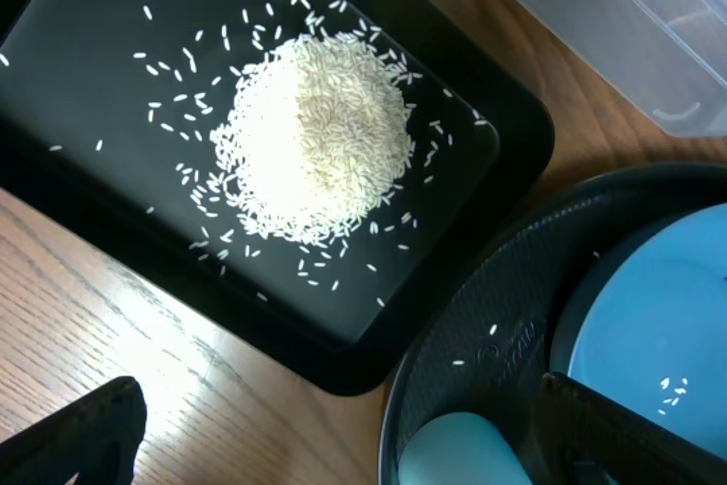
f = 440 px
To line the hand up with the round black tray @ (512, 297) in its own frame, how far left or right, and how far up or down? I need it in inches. Right: 4.3 in, down: 3.1 in
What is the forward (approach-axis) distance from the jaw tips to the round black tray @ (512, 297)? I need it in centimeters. 16.2 cm
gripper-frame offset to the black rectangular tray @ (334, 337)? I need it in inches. Left: 0.1 in, down: 3.8 in, forward: 5.6 in
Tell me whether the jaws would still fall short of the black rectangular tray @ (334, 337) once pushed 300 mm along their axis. No
